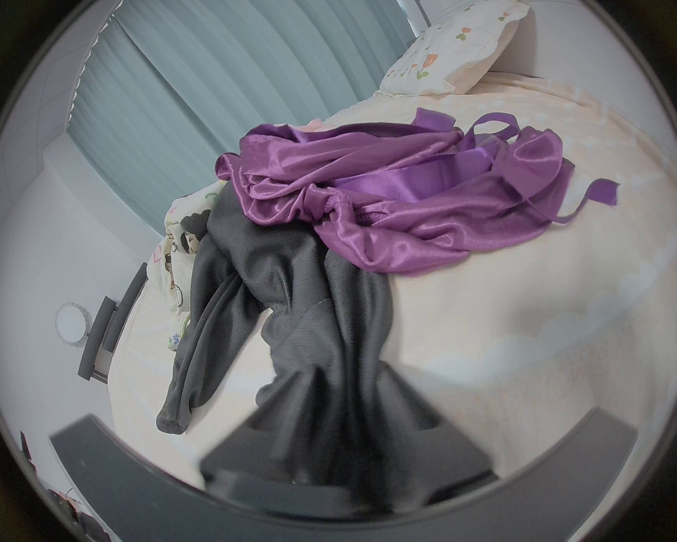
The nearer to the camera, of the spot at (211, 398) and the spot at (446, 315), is the spot at (446, 315).
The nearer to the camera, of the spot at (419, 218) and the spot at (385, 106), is the spot at (419, 218).
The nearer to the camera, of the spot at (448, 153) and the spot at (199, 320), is the spot at (448, 153).
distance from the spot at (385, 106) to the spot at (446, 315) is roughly 57.3 centimetres
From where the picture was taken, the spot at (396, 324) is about 9.8 centimetres away.
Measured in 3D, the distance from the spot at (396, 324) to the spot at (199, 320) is 14.1 centimetres.
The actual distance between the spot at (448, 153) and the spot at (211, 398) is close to 24.7 centimetres.
